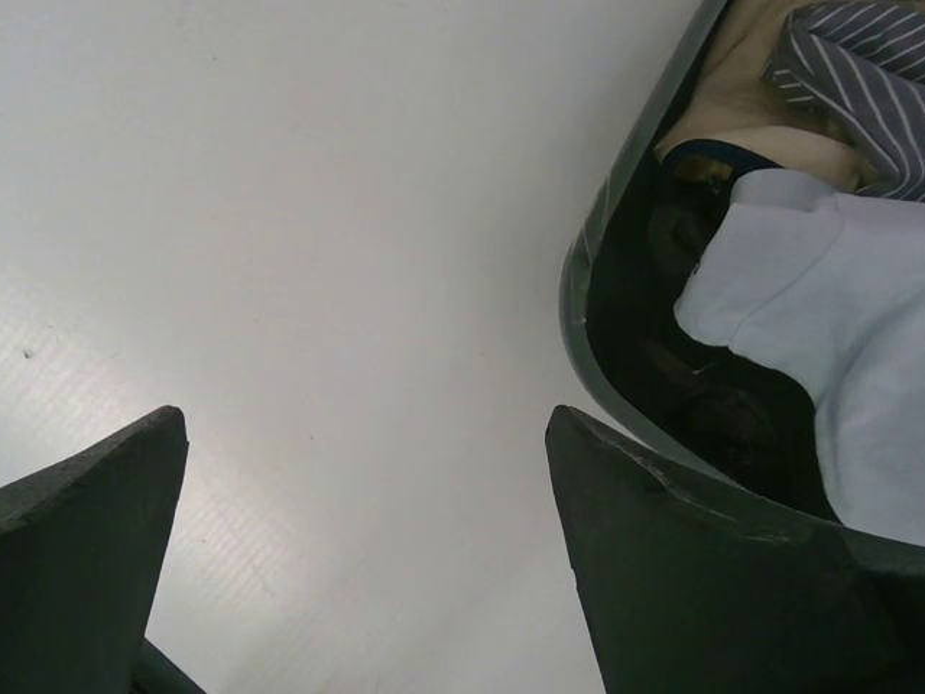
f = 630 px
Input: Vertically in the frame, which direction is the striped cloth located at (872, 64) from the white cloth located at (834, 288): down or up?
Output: up
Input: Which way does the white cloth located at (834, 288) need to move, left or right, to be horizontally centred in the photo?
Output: left
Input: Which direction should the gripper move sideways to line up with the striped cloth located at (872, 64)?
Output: right
